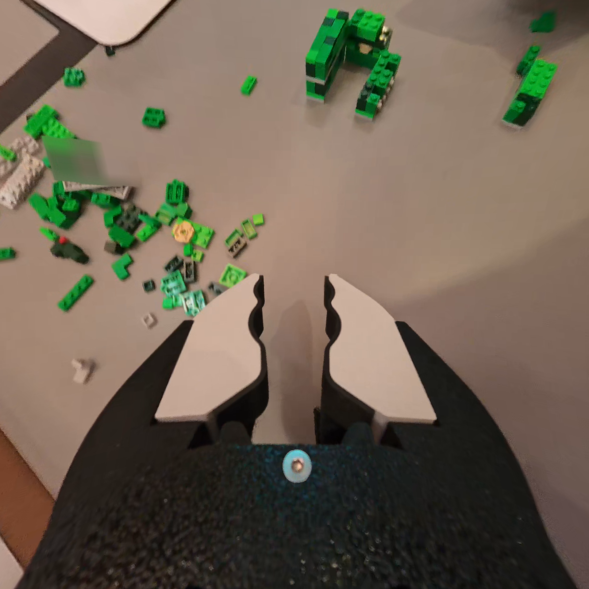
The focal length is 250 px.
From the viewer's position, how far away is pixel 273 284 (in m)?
0.189

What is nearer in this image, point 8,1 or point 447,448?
point 447,448

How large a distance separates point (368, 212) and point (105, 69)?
28.9cm

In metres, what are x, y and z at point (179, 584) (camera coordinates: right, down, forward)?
(-0.017, 0.043, 0.036)

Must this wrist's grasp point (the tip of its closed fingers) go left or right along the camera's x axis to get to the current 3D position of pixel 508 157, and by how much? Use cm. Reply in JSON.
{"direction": "right", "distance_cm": 16.6}

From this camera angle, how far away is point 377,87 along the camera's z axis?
19.4 cm

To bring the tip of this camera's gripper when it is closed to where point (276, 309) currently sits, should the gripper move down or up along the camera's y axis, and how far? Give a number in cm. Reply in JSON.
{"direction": "down", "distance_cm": 2.0}

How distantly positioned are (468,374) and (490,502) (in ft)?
0.470

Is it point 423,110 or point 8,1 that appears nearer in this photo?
point 423,110

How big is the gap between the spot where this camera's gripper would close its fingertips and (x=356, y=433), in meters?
0.096

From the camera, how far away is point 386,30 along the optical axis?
0.640ft

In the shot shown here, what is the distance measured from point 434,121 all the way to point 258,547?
272 millimetres

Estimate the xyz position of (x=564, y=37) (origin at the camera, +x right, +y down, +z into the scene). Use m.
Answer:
(0.225, -0.214, 0.206)

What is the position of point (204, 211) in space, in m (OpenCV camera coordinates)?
(-0.074, -0.068, 0.204)

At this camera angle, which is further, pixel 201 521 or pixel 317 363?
pixel 317 363

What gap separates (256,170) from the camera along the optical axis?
20.7 centimetres

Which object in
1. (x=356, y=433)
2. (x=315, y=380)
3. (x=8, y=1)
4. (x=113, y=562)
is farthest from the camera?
(x=8, y=1)

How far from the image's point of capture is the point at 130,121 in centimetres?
22.6

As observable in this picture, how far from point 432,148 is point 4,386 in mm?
383

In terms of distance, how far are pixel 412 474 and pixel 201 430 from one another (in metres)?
0.048

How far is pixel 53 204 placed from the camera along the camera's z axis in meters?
0.206

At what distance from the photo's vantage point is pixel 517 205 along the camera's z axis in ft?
0.605

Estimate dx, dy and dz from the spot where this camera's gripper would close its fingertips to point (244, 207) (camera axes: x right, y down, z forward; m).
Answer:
(-0.041, -0.062, 0.058)

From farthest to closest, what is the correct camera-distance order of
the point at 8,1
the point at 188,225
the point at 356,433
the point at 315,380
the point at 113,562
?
1. the point at 8,1
2. the point at 188,225
3. the point at 315,380
4. the point at 356,433
5. the point at 113,562

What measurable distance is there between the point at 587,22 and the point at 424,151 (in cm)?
18.0

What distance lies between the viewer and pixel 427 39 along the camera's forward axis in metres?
0.216

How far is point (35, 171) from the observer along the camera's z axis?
0.216 metres
